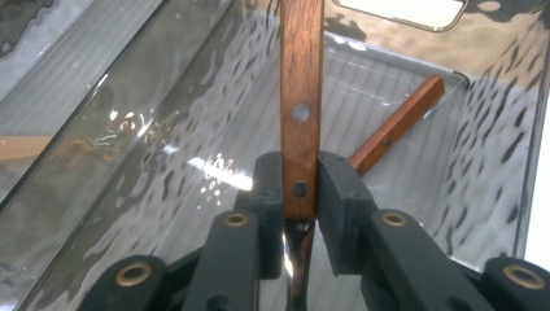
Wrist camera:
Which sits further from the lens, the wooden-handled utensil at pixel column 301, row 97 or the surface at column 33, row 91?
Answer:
surface at column 33, row 91
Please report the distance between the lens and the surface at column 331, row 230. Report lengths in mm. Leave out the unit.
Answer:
79
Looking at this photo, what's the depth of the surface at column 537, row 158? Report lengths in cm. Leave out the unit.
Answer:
10.8
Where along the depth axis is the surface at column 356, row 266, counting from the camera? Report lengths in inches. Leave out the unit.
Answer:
2.9
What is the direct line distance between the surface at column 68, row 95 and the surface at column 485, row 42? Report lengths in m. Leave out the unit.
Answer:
0.306
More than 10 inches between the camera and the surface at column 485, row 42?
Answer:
no
